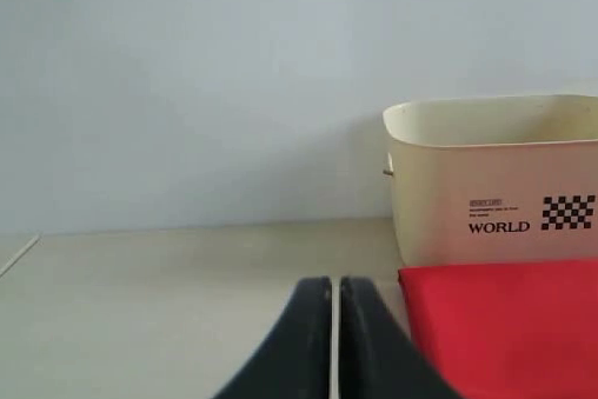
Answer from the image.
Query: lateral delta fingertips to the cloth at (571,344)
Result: For the cloth at (571,344): 18.0cm to the right.
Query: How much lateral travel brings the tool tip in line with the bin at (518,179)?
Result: Just about 16.7cm to the right.
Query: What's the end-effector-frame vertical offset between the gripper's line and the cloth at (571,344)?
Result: That's 21.1cm down, gripper frame.
